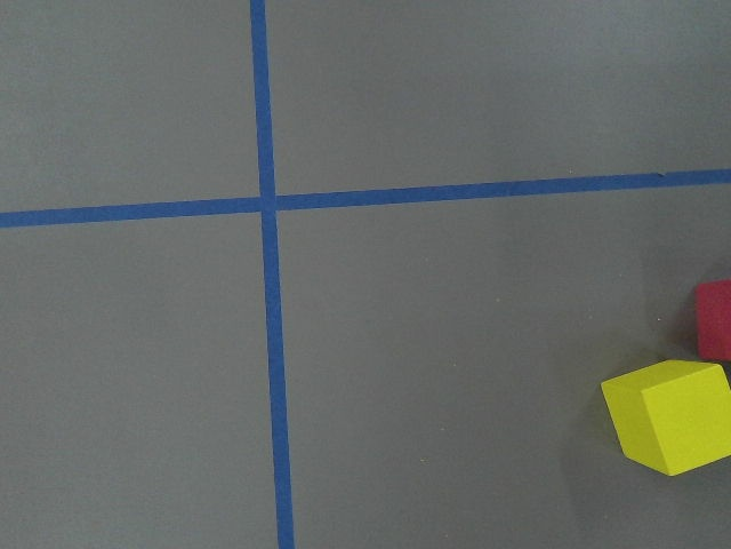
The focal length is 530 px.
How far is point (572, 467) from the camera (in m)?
0.34
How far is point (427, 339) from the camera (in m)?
0.35
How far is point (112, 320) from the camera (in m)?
0.34
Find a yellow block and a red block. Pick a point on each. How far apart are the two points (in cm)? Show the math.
Yellow block: at (671, 405), depth ~ 30.1 cm
Red block: at (712, 294), depth ~ 33.9 cm
Offset in the image plane ~ 7.8 cm
Depth offset = 33.9 - 30.1 = 3.8 cm
Distance = sqrt(offset in the image plane**2 + depth offset**2) = sqrt(7.8**2 + 3.8**2) = 8.7 cm
